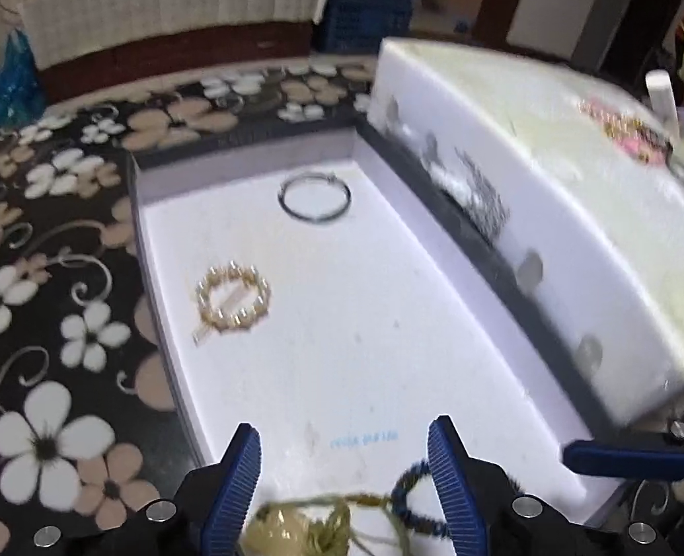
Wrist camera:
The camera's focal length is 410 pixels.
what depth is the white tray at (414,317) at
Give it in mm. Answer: 223
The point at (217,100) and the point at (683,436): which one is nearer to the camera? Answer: point at (683,436)
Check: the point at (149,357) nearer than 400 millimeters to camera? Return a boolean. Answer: True
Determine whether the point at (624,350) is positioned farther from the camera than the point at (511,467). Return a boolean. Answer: False
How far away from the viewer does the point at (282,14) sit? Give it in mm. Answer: 1386
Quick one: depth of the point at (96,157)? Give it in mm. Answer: 293
